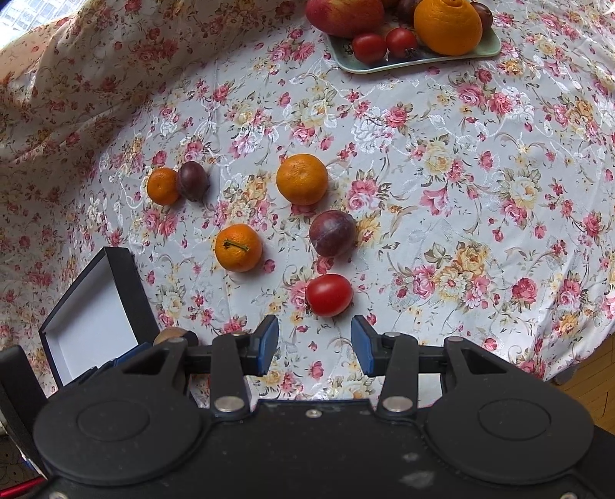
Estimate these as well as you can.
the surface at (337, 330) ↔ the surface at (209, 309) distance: 12.7 cm
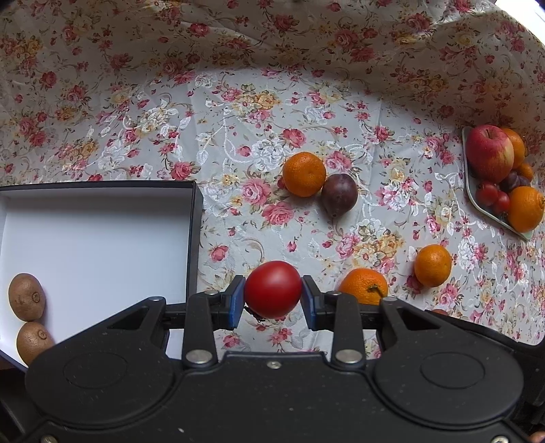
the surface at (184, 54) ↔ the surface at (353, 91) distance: 22.8 cm
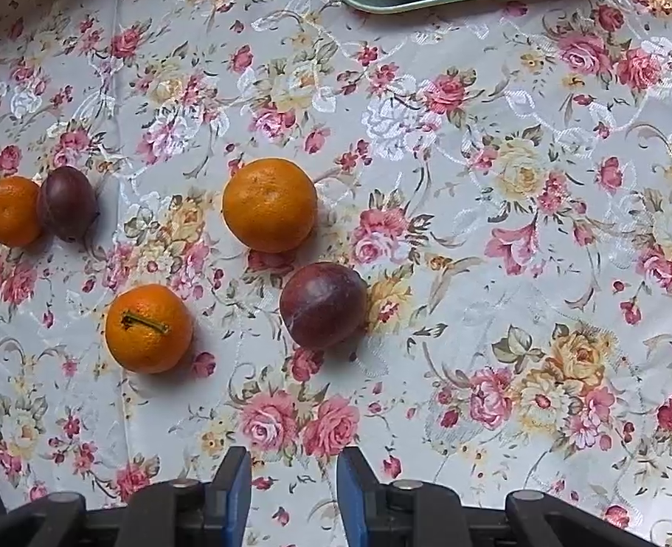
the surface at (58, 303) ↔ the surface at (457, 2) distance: 27.2 cm
